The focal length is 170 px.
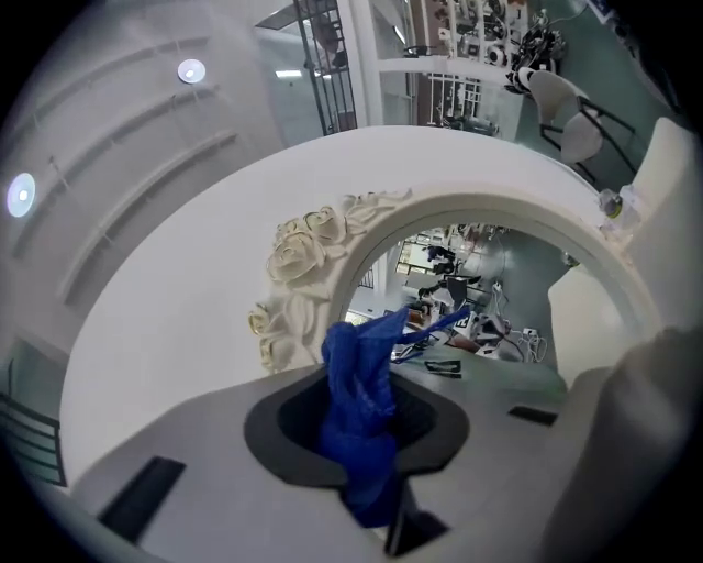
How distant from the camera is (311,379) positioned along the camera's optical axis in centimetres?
7.6

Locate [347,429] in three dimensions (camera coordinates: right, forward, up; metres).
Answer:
(-0.001, 0.066, -0.073)

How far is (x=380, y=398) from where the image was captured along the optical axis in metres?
0.074

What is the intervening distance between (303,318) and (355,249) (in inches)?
3.45

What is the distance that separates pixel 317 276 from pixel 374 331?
0.240 ft

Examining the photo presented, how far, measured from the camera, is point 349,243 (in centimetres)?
17.0

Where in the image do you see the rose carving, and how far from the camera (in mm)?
(299, 264), 139 mm

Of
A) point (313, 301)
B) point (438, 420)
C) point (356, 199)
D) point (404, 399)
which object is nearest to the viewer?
point (438, 420)

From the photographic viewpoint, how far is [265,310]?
4.53 inches

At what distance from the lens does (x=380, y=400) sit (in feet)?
0.240

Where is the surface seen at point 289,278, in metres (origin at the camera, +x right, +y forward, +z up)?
(-0.051, 0.135, 0.002)

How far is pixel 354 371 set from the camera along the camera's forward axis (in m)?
0.080

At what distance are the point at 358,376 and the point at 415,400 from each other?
30mm

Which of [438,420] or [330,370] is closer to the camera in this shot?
[438,420]

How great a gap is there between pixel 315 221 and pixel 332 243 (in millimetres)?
31

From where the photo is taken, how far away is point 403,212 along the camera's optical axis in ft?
0.676

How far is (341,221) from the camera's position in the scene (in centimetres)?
17.5

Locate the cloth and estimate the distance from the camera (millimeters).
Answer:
(360, 407), 69 millimeters
